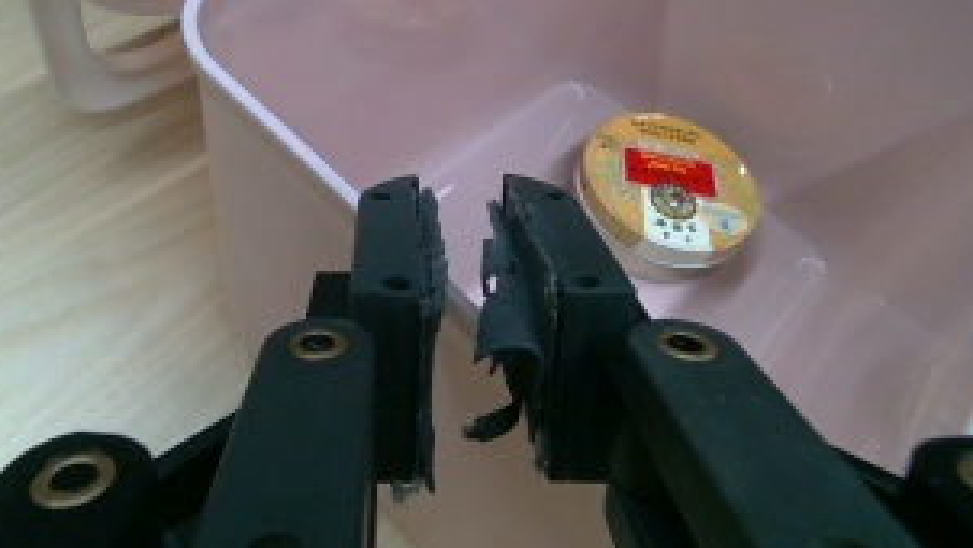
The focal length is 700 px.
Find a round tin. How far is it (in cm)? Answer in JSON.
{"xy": [665, 188], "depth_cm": 26.6}
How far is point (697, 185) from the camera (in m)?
0.268
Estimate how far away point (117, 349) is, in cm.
22.5
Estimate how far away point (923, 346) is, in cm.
25.8
